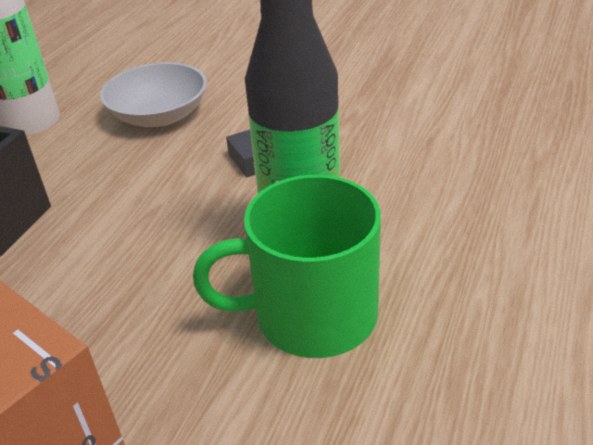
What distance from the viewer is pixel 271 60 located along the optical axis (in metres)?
0.419

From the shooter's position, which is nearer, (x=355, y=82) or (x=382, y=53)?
(x=355, y=82)

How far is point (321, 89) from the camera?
42.8 cm

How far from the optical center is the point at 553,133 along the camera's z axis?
62.6cm

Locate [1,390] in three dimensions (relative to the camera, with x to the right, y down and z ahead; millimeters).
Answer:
(-86, 49, 203)

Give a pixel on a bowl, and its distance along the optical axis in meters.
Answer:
(154, 94), 0.710 meters

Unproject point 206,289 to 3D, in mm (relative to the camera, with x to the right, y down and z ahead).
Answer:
(-57, 42, 437)

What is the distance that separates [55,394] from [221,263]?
308mm

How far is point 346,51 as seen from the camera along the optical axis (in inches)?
30.44

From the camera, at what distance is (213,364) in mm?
445

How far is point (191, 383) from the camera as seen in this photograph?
0.435m

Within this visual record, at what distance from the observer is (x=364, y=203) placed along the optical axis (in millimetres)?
441

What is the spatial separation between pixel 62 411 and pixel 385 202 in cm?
38.3

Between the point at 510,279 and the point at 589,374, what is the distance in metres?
0.088

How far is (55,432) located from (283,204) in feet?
0.860

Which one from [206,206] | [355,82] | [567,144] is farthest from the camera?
[355,82]

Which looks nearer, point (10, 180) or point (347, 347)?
point (347, 347)

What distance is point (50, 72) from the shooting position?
30.49 inches
